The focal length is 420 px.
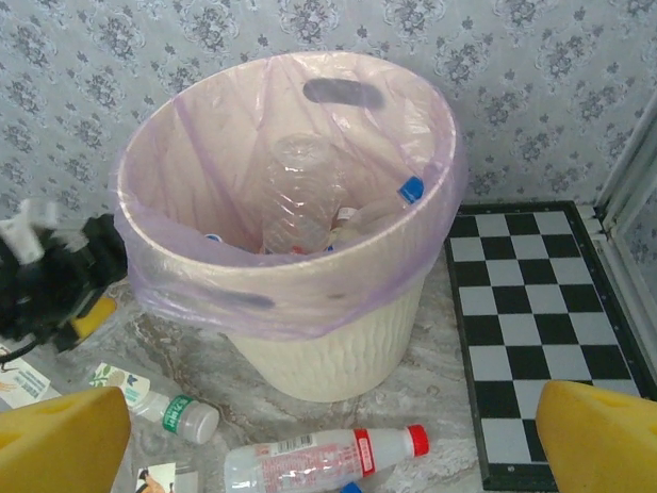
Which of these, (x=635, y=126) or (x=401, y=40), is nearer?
(x=401, y=40)

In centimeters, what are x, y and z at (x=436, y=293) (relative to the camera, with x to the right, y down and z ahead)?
(14.5, 6.3, 56.1)

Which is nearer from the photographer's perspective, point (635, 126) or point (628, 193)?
point (635, 126)

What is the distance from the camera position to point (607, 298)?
19.03 inches

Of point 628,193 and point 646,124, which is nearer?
point 646,124

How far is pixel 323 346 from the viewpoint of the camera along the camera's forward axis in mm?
341

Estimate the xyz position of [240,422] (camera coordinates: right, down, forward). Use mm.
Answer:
(-103, 206, 484)

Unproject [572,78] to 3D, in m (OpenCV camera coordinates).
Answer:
(0.294, -0.203, 0.496)

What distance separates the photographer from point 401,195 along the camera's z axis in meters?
0.36

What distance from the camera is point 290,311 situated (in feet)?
0.89

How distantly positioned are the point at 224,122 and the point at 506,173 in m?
0.42

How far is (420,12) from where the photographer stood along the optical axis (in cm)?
45.0

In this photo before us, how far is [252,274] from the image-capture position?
0.25 metres

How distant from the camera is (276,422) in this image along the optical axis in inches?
18.87

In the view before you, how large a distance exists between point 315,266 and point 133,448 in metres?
0.39

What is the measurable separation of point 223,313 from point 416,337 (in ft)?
1.06

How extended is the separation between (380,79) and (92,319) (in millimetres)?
384

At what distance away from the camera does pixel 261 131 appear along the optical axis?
444 mm

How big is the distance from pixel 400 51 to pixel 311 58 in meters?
0.14

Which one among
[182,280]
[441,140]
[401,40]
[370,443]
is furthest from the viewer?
[401,40]

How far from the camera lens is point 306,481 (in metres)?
0.39

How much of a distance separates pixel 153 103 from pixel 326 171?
12.97 inches

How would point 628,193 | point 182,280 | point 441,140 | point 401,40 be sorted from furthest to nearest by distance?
point 628,193, point 401,40, point 441,140, point 182,280
